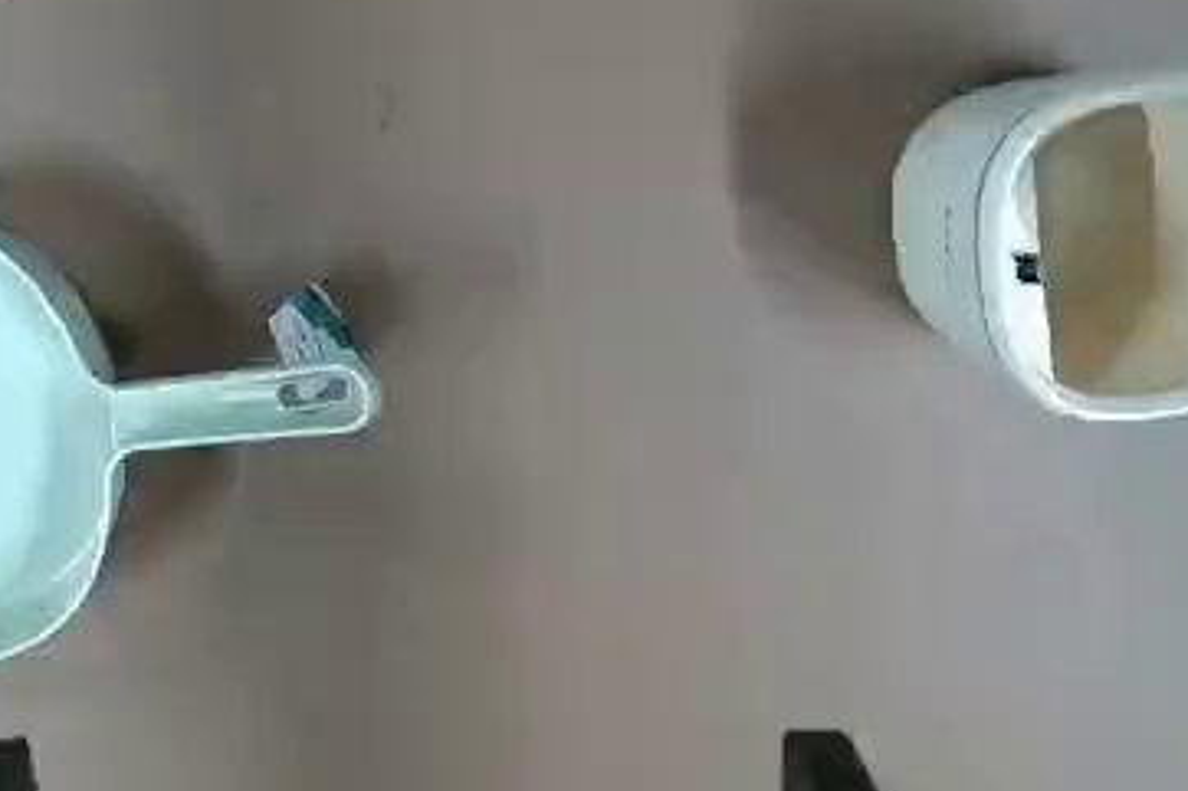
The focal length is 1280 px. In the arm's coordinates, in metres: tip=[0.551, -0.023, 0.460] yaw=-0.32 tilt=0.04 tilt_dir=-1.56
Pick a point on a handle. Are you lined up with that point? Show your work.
Handle: at (313, 398)
Going straight down, the gripper lands at: (463, 267)
Gap right in the image ≈ -0.063 m
Gap up in the image ≈ -0.045 m
Image right, in the arm's axes = (cos(yaw), sin(yaw)) = (cos(-0.32), sin(-0.32)) = (0.949, -0.315)
Image up, in the arm's axes = (-sin(yaw), cos(yaw)) = (0.315, 0.949)
Move = gap right × image right + gap up × image up = -0.063 × (0.949, -0.315) + (-0.045) × (0.315, 0.949) = (-0.074, -0.023) m
Target = tip + move = (0.551, -0.023) + (-0.074, -0.023) = (0.477, -0.046) m
Distance to move = √((-0.074)² + (-0.023)²) = 0.077 m
Lined up (within 0.02 m)? 0.077 ≥ 0.02, so no
